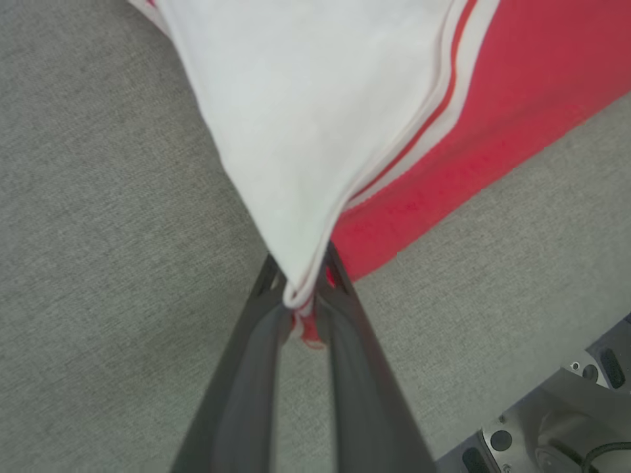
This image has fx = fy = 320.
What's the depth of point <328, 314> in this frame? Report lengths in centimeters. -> 7.9 cm
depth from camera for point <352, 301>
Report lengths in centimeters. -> 8.2 cm
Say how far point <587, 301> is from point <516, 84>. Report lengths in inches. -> 5.0 in
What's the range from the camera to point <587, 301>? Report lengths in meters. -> 0.186 m
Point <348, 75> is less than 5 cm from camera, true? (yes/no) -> no
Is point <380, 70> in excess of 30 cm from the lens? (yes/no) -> no
